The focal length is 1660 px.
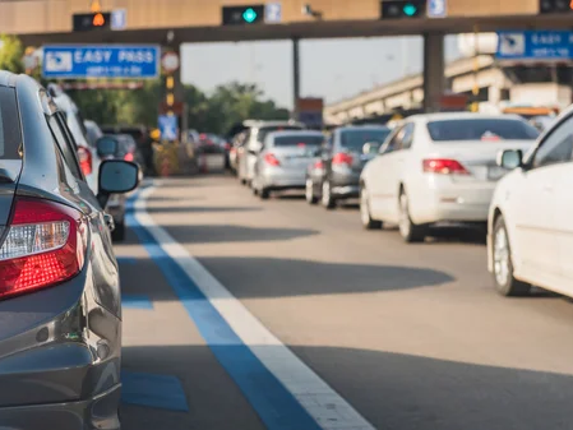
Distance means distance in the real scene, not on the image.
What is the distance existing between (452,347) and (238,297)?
3.38m

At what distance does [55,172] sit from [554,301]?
7.23m

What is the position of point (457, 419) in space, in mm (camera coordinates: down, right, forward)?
(894, 749, 7238)

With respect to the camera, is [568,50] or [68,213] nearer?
[68,213]

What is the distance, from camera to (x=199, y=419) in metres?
7.33

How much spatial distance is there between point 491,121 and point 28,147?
13.8 metres

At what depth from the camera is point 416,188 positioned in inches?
723

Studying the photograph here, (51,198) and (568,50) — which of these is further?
(568,50)

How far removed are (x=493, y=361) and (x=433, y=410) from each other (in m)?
1.60

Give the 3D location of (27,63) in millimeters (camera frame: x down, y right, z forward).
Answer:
(-5105, -8707, 55823)

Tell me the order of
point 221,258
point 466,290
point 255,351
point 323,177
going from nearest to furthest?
1. point 255,351
2. point 466,290
3. point 221,258
4. point 323,177

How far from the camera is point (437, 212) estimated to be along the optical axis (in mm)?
17942

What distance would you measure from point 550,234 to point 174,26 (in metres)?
56.4

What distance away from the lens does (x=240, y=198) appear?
35023 mm

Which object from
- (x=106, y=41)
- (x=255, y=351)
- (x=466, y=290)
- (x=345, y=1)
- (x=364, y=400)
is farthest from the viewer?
(x=106, y=41)

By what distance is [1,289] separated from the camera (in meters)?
4.78

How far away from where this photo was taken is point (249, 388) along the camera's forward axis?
26.6 ft

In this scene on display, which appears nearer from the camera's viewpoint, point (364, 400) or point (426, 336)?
point (364, 400)

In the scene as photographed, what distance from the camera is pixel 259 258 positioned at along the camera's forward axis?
1698cm

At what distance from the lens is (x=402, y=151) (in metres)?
19.3

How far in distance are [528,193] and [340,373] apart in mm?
3529

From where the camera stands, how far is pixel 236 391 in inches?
317

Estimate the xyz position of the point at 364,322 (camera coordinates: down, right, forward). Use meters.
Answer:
(0.71, 0.52, 11.03)
